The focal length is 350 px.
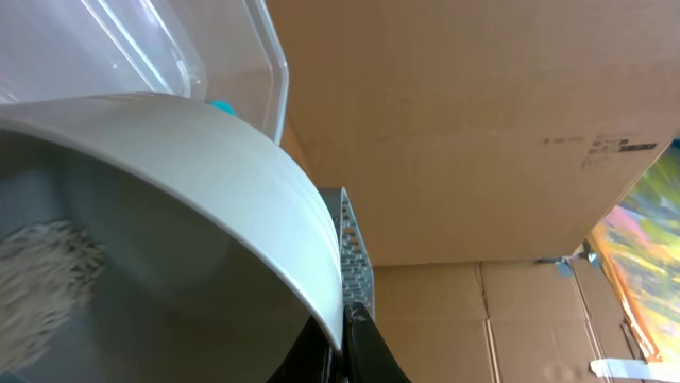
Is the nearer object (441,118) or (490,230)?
(441,118)

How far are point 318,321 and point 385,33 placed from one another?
56.2cm

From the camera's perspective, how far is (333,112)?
27.08 inches

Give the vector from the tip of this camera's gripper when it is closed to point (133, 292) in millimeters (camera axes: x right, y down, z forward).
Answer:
(-81, 6, 40)

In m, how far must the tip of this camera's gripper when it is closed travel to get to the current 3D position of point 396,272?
1.270

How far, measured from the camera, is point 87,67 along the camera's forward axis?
235mm

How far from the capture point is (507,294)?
1.163m

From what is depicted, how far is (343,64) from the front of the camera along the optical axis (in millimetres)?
599

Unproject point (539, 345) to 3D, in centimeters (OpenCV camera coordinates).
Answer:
(61.7, 47.5, 106.4)

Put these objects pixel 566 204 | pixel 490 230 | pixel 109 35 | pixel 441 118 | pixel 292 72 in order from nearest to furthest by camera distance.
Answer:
pixel 109 35
pixel 292 72
pixel 441 118
pixel 566 204
pixel 490 230

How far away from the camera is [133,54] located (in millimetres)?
278

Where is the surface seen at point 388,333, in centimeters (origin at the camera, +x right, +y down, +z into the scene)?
(16.8, 50.2, 122.8)

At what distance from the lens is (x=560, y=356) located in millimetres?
1033

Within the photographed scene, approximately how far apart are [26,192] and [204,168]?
0.075 metres

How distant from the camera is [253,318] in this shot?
0.137 m

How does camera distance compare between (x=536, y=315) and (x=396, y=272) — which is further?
(x=396, y=272)

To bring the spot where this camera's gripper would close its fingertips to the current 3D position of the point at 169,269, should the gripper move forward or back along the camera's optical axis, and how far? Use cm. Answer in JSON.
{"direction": "forward", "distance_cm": 4.4}

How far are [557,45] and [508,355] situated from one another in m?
0.939

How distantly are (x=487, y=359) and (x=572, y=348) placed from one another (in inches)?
9.78

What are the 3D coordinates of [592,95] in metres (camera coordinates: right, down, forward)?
(0.452, -0.175, 0.615)

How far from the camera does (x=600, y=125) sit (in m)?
0.669

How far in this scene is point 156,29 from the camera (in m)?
0.305

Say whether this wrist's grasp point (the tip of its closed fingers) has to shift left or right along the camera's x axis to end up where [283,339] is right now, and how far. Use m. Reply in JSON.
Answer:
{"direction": "left", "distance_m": 0.021}

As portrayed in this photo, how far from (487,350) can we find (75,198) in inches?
49.02

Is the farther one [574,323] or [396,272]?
[396,272]

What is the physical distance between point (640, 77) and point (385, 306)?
3.257ft

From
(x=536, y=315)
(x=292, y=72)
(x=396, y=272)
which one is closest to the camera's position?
(x=292, y=72)
